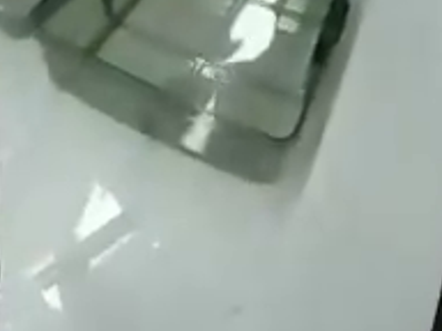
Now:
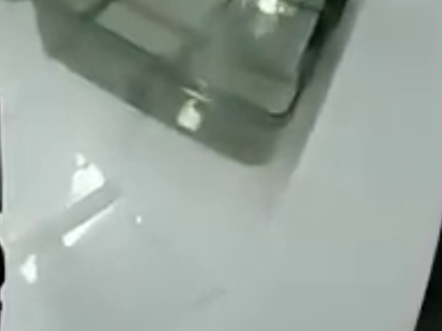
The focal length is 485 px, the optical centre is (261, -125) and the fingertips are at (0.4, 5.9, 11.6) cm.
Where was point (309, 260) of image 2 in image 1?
[323, 274]
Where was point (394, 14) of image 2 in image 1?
[396, 20]
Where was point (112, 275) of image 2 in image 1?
[132, 298]
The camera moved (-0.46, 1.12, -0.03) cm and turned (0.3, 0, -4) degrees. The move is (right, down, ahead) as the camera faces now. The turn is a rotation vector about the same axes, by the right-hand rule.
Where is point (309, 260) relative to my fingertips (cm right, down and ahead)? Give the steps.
In image 1: (323, 274)
Lens distortion: too large to triangulate
Estimated depth ≈ 13.5 cm
Right of the camera ≈ 1.8 cm
Down from the camera ≈ 14.1 cm
Offset = (right, down, depth) − fingertips = (1.8, 14.1, 13.5) − (0.4, 5.9, 11.6) = (1.4, 8.2, 1.9) cm
Between the fingers? no
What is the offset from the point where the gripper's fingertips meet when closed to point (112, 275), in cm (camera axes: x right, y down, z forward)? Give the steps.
In image 1: (132, 298)
Lens distortion: too large to triangulate
Estimated depth ≈ 11.7 cm
Right of the camera ≈ -5.1 cm
Down from the camera ≈ 13.7 cm
Offset = (right, down, depth) − fingertips = (-5.1, 13.7, 11.7) − (0.4, 5.9, 11.6) = (-5.5, 7.8, 0.1) cm
Between the fingers? no
